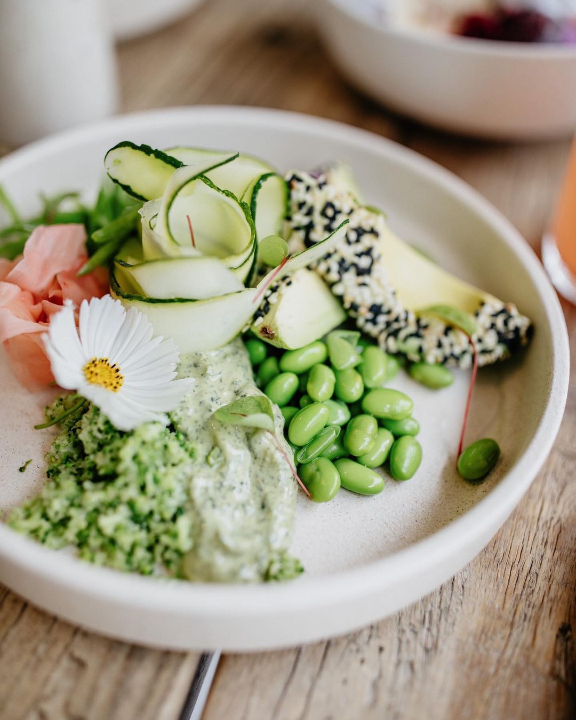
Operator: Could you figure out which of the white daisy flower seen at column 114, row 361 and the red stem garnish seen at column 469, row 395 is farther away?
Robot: the red stem garnish
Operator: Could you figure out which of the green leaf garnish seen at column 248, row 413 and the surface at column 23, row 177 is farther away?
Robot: the surface at column 23, row 177
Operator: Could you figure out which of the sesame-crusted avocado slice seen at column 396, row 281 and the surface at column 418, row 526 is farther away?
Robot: the sesame-crusted avocado slice seen at column 396, row 281
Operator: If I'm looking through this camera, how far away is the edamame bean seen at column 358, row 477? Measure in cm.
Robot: ~28.4 centimeters
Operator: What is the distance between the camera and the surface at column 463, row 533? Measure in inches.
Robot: ~9.9 inches
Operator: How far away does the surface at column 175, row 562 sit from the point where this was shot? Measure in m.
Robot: ~0.256 meters
